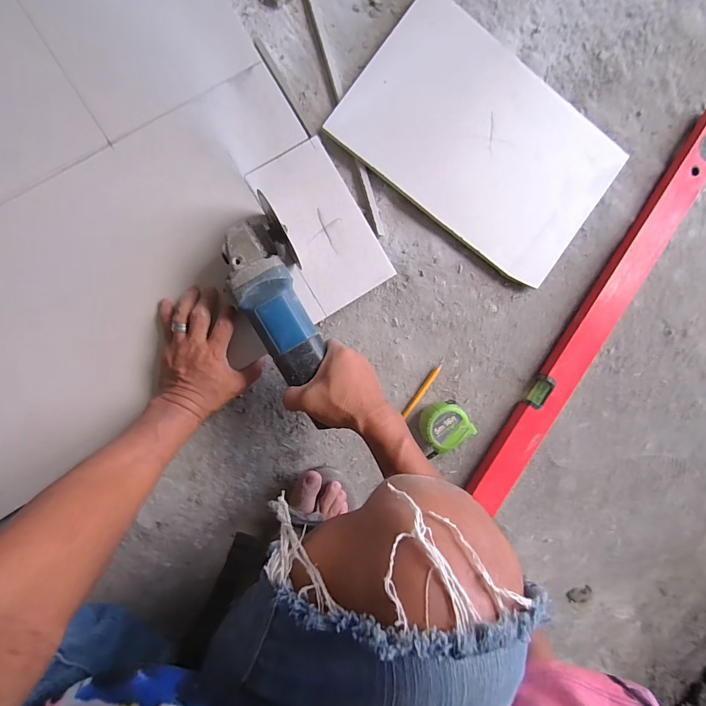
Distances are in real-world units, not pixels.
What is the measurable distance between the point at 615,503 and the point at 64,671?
70.1 centimetres

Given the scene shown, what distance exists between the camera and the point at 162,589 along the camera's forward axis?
1.655ft

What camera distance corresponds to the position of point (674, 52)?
1.806 feet

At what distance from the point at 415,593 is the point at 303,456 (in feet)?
1.20

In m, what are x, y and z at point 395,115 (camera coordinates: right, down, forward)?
(0.057, -0.323, 0.498)

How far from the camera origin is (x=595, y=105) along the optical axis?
545 millimetres

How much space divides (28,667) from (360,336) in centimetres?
42.9

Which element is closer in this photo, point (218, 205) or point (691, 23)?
point (218, 205)

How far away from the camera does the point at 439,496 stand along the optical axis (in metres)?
0.22

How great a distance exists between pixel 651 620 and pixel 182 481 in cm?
75.1

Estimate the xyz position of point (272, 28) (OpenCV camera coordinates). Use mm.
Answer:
(-109, -436, 483)

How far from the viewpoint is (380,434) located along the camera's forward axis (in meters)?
0.37

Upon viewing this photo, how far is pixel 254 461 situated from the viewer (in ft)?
1.69

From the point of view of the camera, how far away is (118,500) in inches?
12.15

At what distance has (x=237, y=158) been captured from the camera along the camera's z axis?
0.45 meters

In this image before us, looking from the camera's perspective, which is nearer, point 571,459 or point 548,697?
point 548,697

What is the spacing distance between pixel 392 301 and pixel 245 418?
0.27 meters

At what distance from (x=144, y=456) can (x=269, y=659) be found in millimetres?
220

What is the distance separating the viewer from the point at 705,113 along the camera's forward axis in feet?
1.79

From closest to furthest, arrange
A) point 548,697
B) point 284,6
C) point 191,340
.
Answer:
point 548,697 < point 191,340 < point 284,6

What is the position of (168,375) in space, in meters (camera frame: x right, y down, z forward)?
(-0.217, 0.026, 0.424)

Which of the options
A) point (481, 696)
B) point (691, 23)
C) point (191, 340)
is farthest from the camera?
point (691, 23)

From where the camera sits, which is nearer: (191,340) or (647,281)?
(191,340)
